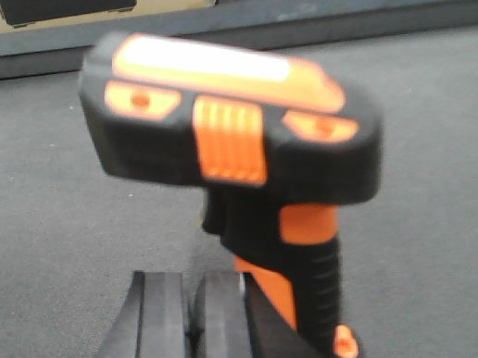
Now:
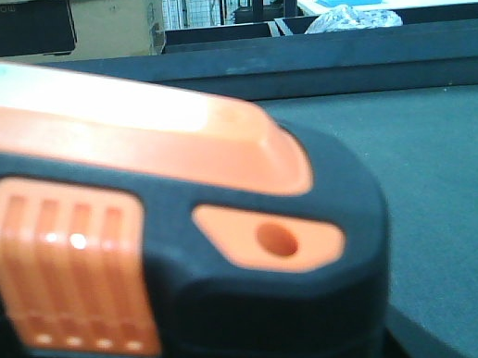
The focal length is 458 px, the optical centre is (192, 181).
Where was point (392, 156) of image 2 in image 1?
[433, 91]
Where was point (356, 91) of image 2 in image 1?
[405, 31]
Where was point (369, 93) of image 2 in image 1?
[418, 33]
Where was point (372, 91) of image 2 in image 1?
[422, 30]
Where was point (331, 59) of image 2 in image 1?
[380, 1]
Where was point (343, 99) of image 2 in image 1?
[391, 40]
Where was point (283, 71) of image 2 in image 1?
[333, 15]
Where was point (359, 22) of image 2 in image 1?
out of view
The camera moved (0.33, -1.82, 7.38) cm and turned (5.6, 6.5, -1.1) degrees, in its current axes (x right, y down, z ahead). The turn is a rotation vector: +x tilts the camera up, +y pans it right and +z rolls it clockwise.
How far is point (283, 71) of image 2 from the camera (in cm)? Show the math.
Match in image 1: (333, 15)
Lens distortion: small
With the camera's turn undone = (333, 15) rotated by (-5.6, -6.5, 1.1) degrees = (277, 70)
Shift in x = 277 − 283 = -6 px, too small to triangulate
Depth by eye ≈ 66.0 cm
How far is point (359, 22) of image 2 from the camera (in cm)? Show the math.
Match in image 1: out of view, so can't triangulate
Depth by eye ≈ 127.8 cm
